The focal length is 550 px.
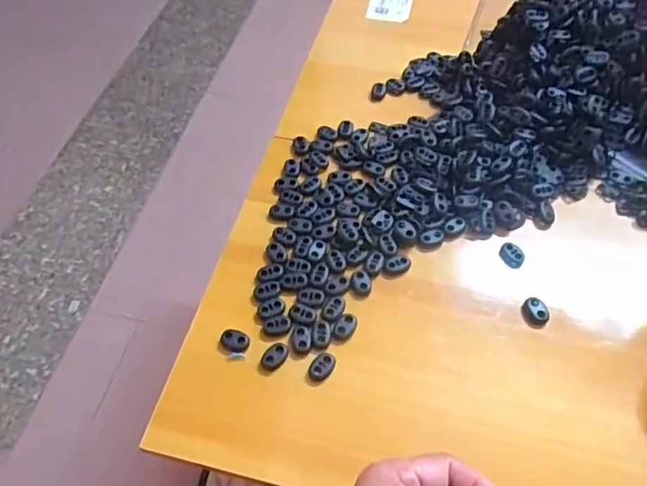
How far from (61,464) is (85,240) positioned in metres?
0.42

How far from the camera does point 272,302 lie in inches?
16.41

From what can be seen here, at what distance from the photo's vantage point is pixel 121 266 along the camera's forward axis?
40.79 inches

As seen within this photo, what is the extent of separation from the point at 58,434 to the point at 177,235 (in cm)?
39.3

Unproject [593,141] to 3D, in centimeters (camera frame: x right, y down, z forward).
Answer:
(23.9, -9.0, 48.3)

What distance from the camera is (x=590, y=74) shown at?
506 mm

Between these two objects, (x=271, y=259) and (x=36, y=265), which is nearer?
(x=271, y=259)

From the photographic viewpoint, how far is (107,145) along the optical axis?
1.22m

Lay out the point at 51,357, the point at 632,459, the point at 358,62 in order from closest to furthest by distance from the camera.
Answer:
the point at 632,459 → the point at 358,62 → the point at 51,357

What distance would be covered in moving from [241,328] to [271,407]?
0.203 feet

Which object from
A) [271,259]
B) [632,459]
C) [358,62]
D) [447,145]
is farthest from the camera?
[358,62]

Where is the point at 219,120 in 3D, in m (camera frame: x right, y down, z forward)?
(-0.238, -0.281, 1.250)

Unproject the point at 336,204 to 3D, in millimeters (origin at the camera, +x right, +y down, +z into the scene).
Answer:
(11, -33, 472)

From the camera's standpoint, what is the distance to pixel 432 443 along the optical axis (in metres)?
0.38

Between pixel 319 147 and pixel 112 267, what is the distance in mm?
671

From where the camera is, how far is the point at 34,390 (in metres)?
0.90

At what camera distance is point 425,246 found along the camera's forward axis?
1.468 feet

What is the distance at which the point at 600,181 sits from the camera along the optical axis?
48.6 cm

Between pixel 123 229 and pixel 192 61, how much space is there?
1.754 feet

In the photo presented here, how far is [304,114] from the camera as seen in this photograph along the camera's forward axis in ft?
1.77

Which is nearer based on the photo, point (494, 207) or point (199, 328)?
point (199, 328)

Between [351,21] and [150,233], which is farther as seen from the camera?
[150,233]

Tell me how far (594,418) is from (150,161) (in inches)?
41.15
